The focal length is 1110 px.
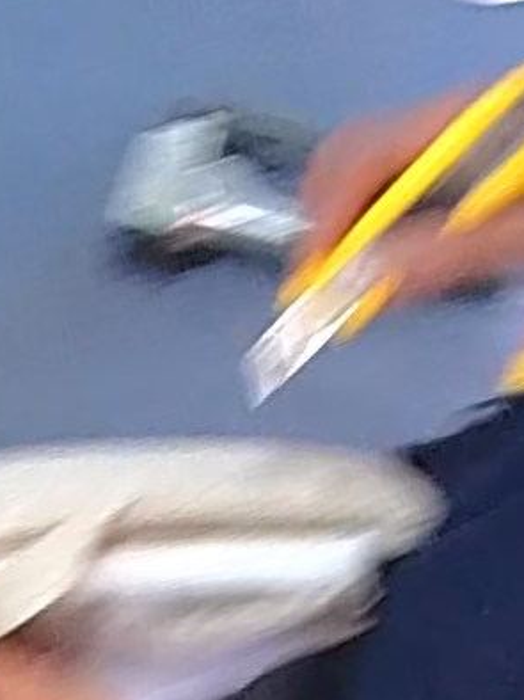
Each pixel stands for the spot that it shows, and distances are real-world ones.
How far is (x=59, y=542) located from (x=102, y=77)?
1.621 ft

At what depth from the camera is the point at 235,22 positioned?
862 millimetres

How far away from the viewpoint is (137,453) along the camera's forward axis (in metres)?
0.630

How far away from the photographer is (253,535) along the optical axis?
469 millimetres

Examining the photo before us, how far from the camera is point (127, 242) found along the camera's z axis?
697 millimetres

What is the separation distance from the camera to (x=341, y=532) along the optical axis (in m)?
0.473

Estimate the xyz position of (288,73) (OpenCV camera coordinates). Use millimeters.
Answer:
(20, -215, 859)

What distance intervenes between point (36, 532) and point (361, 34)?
54.6 centimetres

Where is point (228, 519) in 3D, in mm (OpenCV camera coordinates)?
(-15, 71, 469)

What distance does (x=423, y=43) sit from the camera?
2.816 feet

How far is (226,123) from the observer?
29.15 inches

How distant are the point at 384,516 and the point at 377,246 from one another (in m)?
0.126

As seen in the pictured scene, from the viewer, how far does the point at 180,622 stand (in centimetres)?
46.8

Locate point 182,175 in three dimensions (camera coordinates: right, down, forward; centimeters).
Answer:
(-5.3, -11.5, 72.0)

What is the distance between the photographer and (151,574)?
458 millimetres

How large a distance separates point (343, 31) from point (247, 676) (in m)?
0.545
